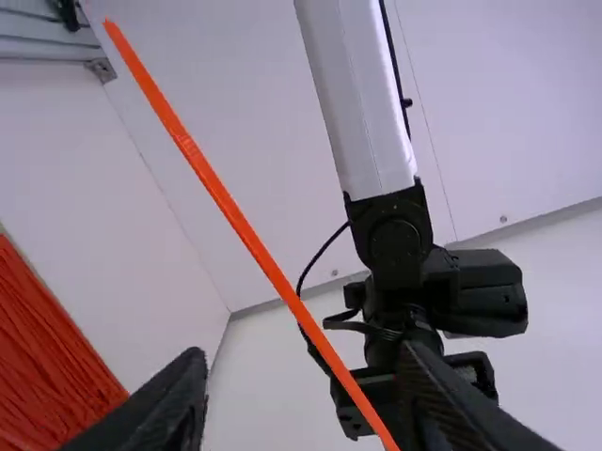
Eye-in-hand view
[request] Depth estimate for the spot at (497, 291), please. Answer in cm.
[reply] 28.2 cm
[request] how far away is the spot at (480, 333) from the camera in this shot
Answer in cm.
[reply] 28.6 cm
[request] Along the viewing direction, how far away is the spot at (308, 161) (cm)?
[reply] 81.0 cm
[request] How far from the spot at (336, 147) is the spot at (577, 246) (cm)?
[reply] 77.0 cm
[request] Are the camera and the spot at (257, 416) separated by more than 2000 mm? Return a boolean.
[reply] false
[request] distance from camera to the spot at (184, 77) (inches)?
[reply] 29.4 in
